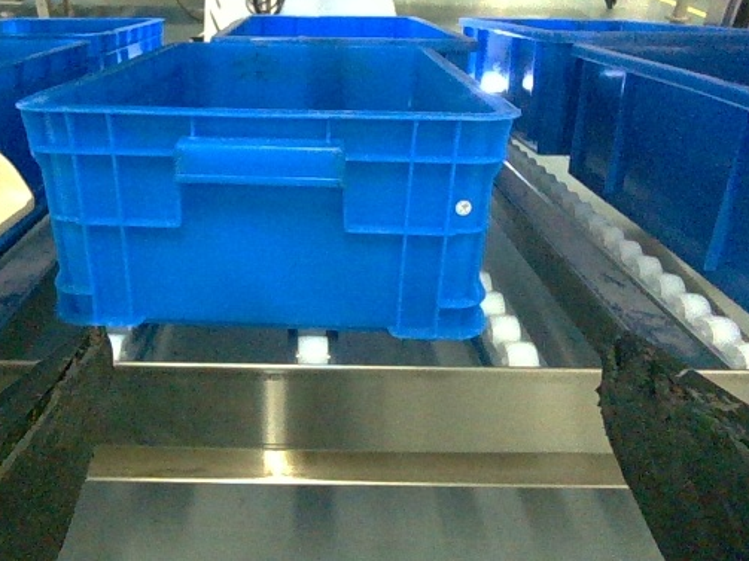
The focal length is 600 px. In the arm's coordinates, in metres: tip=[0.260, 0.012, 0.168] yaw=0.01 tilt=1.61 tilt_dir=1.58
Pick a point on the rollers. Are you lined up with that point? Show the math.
Rollers: at (507, 331)
Where the gripper would land, going straight down: (336, 556)
Gap right in the picture ≈ 0.137 m
Gap up in the picture ≈ 0.260 m
Picture right, in the arm's axes = (cos(yaw), sin(yaw)) = (cos(0.01), sin(0.01)) = (1.000, 0.010)
Picture up, in the arm's axes = (-sin(yaw), cos(yaw)) = (-0.010, 1.000)
Move = gap right · picture right + gap up · picture up = 0.137 · (1.000, 0.010) + 0.260 · (-0.010, 1.000) = (0.134, 0.261) m
Target = tip + move = (0.260, 0.012) + (0.134, 0.261) = (0.394, 0.273) m
Length of the move = √(0.134² + 0.261²) = 0.293 m
Lined up (within 0.02 m)? 0.293 ≥ 0.02, so no
